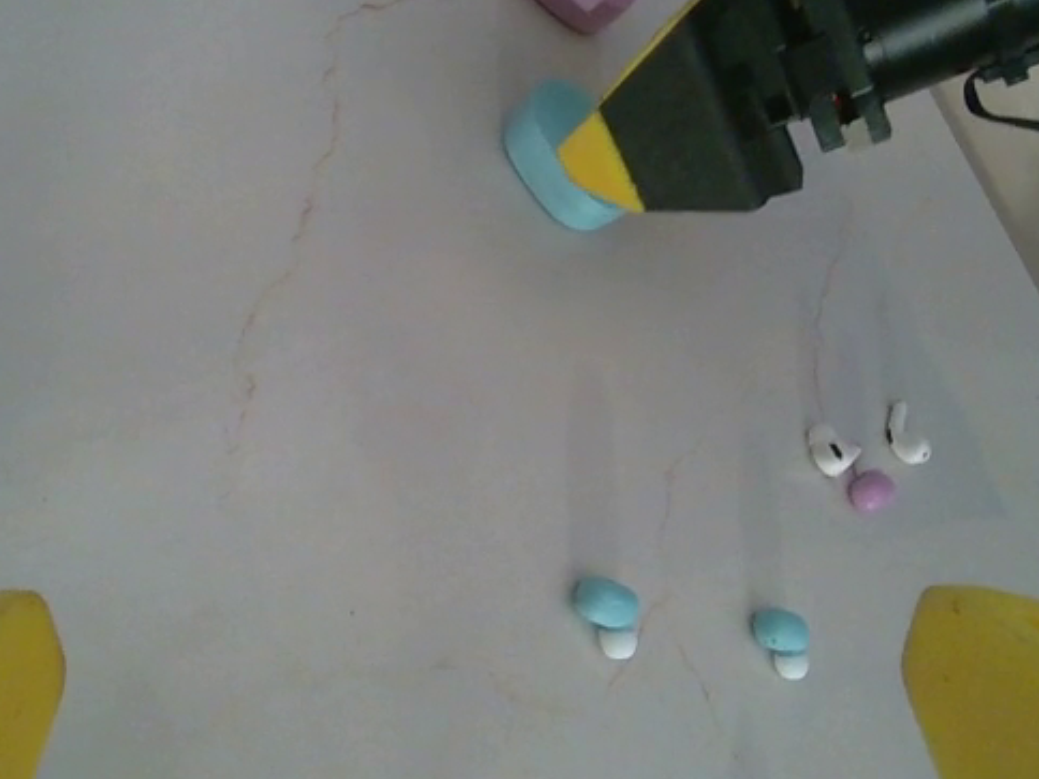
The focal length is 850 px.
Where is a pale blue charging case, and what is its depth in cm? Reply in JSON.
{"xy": [559, 106], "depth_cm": 32.9}
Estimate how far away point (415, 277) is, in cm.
28.5
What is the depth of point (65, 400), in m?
0.212
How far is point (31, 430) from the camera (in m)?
0.205
